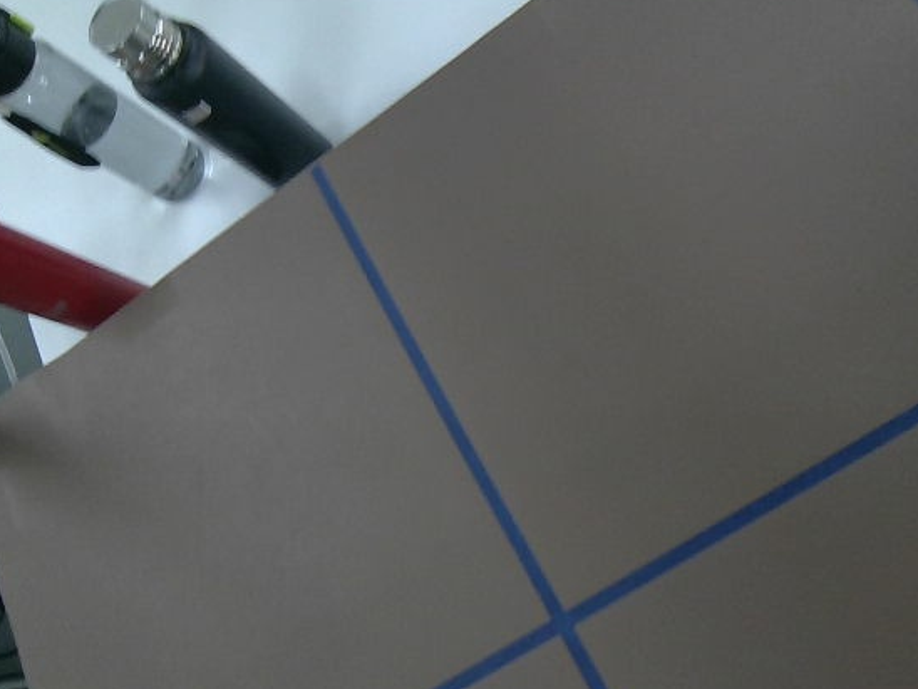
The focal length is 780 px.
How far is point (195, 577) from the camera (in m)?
0.51
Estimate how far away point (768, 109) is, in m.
0.45
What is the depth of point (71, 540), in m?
0.55
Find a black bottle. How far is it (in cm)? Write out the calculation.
Position in the image: (180, 71)
Edge pixels: (179, 118), (231, 57)
Size in pixels = sqrt((231 - 179)**2 + (118 - 57)**2) = 80 px
Physical size ~ 5.5 cm
Depth = focal length * physical size / size in pixels = 780 * 5.5 / 80 = 53.6 cm
